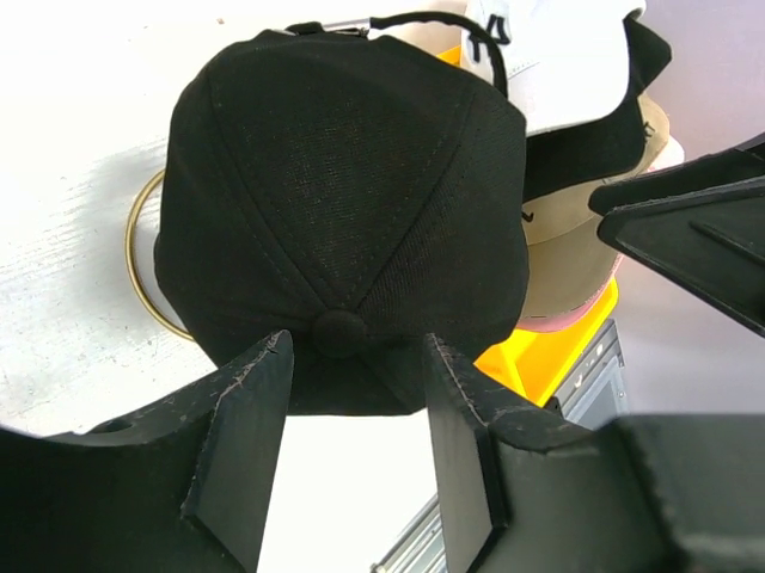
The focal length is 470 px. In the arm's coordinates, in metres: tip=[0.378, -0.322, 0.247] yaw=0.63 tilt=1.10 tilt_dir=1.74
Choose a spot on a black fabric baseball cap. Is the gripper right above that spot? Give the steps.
Black fabric baseball cap: at (343, 188)
Going straight down, the gripper lands at: (353, 343)
Error right in the picture ≈ -0.005 m
Error up in the picture ≈ 0.049 m
Picture right, in the arm's axes = (cos(yaw), sin(yaw)) = (cos(0.63), sin(0.63)) = (0.808, 0.589)
Picture up, in the arm's axes = (-sin(yaw), cos(yaw)) = (-0.589, 0.808)
Move = error right × picture right + error up × picture up = -0.005 × (0.808, 0.589) + 0.049 × (-0.589, 0.808) = (-0.033, 0.037) m
Goal = tip + move = (0.378, -0.322) + (-0.033, 0.037) = (0.345, -0.285) m
Distance to move = √((-0.033)² + 0.037²) = 0.050 m
Lined up (within 0.02 m)? 0.050 ≥ 0.02, so no
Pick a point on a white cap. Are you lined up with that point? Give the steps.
White cap: at (564, 47)
Going straight down, the gripper lands at: (353, 343)
Error right in the picture ≈ 0.240 m
Error up in the picture ≈ 0.210 m
Picture right, in the arm's axes = (cos(yaw), sin(yaw)) = (cos(0.63), sin(0.63)) = (0.808, 0.589)
Picture up, in the arm's axes = (-sin(yaw), cos(yaw)) = (-0.589, 0.808)
Move = error right × picture right + error up × picture up = 0.240 × (0.808, 0.589) + 0.210 × (-0.589, 0.808) = (0.070, 0.311) m
Goal = tip + move = (0.378, -0.322) + (0.070, 0.311) = (0.448, -0.011) m
Distance to move = √(0.070² + 0.311²) = 0.319 m
Lined up (within 0.02 m)? 0.319 ≥ 0.02, so no
